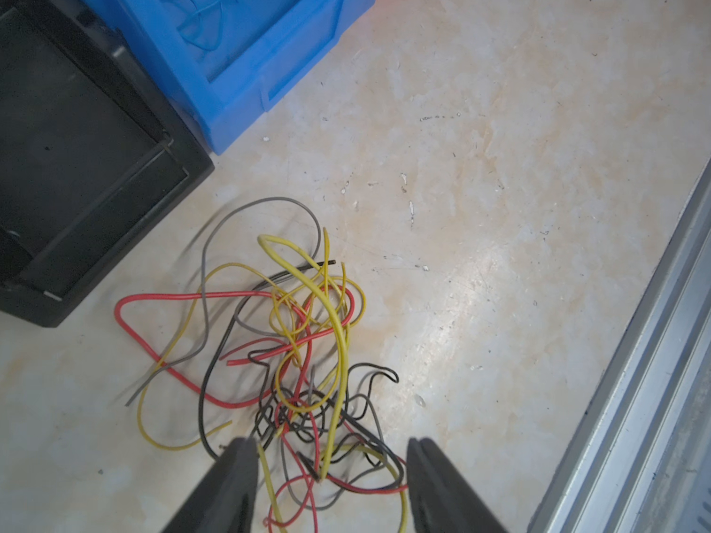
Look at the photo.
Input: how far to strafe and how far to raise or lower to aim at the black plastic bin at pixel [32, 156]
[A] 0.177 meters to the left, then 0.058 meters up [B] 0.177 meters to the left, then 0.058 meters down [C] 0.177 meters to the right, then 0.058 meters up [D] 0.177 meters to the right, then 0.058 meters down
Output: [A] 0.177 meters to the left, then 0.058 meters up
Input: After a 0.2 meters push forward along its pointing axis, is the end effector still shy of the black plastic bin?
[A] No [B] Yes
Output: [A] No
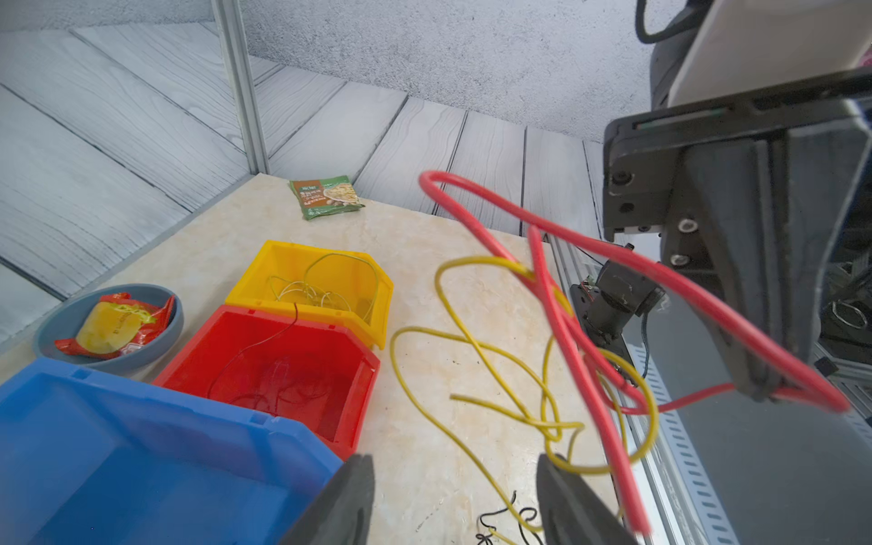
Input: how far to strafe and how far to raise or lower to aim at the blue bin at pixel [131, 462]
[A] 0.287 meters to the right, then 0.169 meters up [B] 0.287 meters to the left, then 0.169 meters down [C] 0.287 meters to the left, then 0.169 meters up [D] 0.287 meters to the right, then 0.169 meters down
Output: [B] 0.287 meters to the left, then 0.169 meters down
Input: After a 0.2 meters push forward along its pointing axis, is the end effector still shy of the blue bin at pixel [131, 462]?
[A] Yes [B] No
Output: [B] No
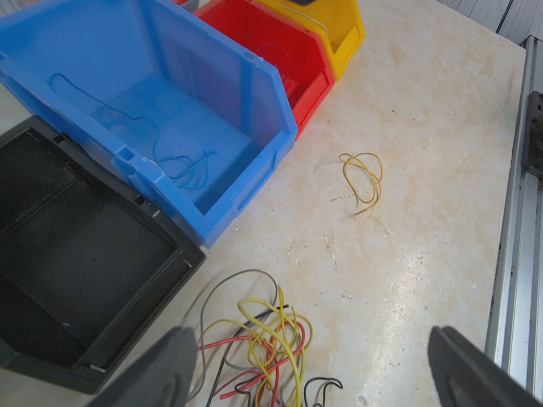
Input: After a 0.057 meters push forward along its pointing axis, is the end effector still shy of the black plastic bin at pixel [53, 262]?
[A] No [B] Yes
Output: [B] Yes
